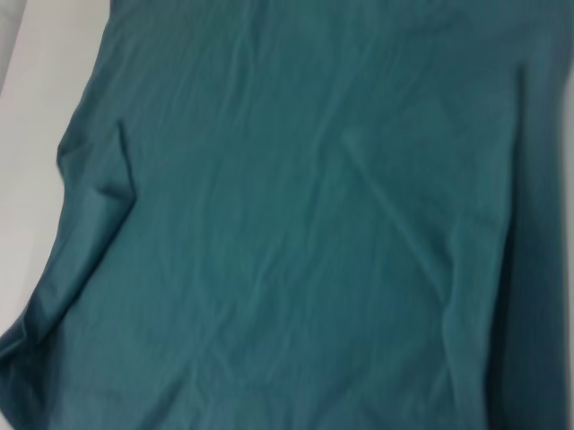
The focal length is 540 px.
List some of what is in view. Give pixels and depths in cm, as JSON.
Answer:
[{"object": "blue shirt", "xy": [296, 233], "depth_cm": 31.9}]

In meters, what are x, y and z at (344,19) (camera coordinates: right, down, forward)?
(0.033, -0.125, 0.345)

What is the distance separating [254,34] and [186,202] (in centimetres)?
13.7

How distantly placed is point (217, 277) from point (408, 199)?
14.6cm

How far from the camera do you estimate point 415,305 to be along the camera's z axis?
0.25 meters

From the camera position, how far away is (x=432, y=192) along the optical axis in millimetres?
262

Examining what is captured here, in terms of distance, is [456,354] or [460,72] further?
[460,72]

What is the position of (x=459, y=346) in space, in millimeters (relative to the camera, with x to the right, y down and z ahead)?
(71, 55, 233)

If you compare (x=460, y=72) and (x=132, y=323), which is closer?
(x=460, y=72)

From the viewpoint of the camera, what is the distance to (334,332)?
27.9cm

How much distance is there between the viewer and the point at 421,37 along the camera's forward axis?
0.970 ft

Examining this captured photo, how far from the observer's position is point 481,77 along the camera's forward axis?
0.860 feet

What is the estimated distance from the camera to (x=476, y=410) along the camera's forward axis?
0.22 metres

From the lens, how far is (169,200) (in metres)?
0.43

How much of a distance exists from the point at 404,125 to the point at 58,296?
1.155 ft

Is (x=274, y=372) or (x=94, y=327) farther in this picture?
(x=94, y=327)

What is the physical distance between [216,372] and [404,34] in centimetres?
22.5

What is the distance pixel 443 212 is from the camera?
0.26m
